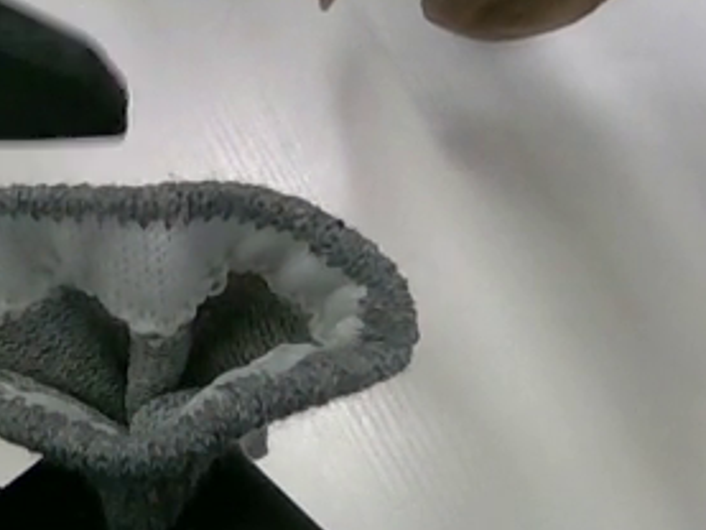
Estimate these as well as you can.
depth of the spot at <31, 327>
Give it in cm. Somewhere near 9.5 centimetres.
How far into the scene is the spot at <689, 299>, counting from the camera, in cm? 45.4 centimetres from the camera.
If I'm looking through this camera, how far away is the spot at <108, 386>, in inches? That's 3.8 inches.
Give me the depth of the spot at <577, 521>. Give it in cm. The camera is 42.8 centimetres from the spot at <577, 521>.
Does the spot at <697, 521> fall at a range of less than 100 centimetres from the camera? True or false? true
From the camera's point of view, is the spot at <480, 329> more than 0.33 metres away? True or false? true
